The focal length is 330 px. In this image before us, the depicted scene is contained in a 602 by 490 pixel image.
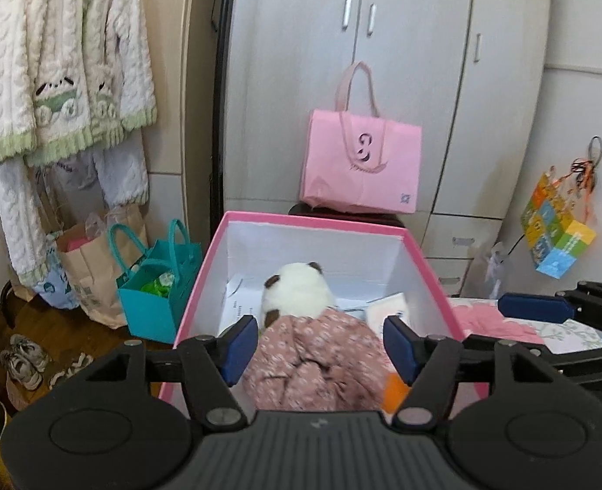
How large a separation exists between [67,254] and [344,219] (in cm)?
81.7

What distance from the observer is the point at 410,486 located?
40 millimetres

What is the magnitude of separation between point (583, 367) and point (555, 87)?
3.922 ft

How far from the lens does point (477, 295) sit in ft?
3.833

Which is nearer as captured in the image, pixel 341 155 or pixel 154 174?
pixel 341 155

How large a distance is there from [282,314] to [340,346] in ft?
0.235

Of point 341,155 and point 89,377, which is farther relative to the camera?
point 341,155

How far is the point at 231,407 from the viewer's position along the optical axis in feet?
0.212

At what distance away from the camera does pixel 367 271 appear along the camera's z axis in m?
0.382

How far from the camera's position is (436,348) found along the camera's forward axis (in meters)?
0.094

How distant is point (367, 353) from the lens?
22.7 cm

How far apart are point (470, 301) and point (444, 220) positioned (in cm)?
73.7

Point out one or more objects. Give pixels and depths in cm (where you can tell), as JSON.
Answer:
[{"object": "pink box", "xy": [210, 256], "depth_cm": 28.1}, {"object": "pink tote bag", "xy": [361, 164], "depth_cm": 85.2}, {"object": "white plush panda", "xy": [297, 289], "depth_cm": 28.8}, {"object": "teal bag", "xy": [156, 289]}, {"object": "pink floral cloth", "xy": [317, 360], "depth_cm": 22.3}]

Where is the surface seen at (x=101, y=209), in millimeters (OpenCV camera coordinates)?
(-766, -134, 1076)

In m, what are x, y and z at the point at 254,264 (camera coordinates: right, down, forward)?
(-0.055, 0.022, 0.378)

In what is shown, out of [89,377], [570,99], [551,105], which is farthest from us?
[551,105]

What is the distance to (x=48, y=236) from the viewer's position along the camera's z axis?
37.31 inches

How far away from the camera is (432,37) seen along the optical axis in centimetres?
76.6
